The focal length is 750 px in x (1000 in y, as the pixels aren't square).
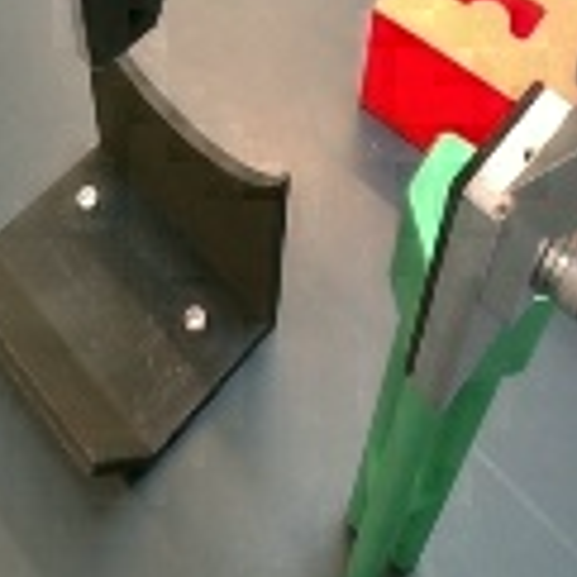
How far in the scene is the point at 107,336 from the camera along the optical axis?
0.327 meters

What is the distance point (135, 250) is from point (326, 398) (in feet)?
0.340

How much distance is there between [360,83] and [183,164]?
137 mm

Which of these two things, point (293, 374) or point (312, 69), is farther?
point (312, 69)

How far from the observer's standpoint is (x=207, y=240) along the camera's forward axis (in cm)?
34.1

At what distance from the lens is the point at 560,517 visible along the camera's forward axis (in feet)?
1.028

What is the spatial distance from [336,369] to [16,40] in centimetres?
23.7

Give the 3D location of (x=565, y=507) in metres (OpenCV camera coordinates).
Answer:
(0.114, 0.068, 0.315)

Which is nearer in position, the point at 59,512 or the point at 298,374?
the point at 59,512

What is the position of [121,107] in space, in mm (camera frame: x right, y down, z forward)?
(-78, -63, 342)

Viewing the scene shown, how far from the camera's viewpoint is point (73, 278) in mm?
339

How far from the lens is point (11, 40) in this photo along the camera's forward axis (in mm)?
418

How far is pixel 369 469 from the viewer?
0.869ft

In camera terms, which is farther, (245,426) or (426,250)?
(245,426)

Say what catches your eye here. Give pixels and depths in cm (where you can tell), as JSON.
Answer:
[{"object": "fixture", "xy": [112, 288], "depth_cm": 33.8}, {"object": "board", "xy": [484, 50], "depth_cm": 36.4}, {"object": "peg", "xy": [422, 412]}]

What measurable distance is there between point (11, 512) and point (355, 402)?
0.149 m

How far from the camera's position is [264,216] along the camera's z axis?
29.9cm

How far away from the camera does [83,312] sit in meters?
0.331
